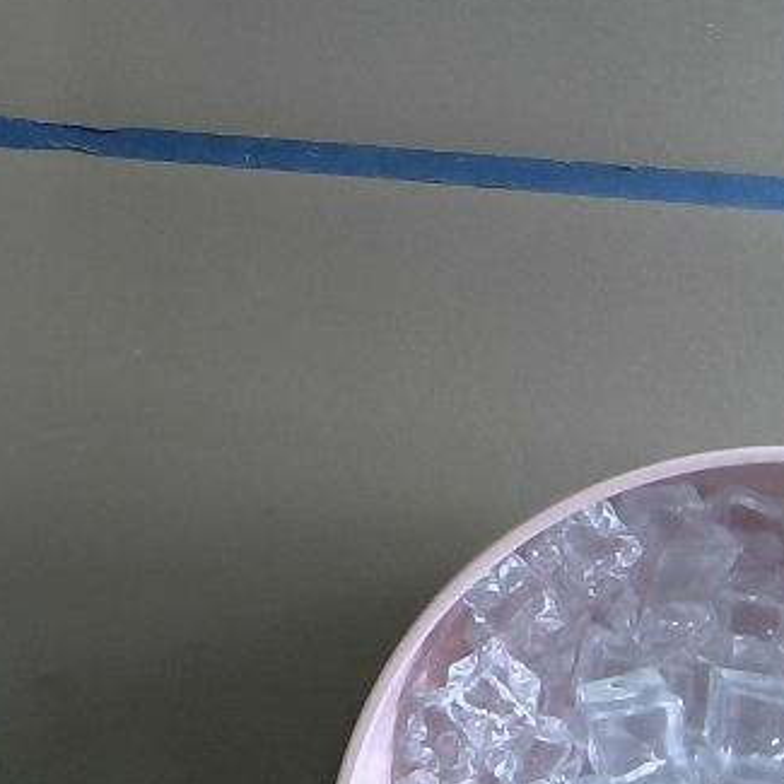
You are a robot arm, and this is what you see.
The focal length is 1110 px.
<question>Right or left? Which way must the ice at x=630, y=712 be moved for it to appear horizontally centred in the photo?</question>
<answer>left</answer>
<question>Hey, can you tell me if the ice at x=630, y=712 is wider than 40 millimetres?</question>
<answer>nope</answer>
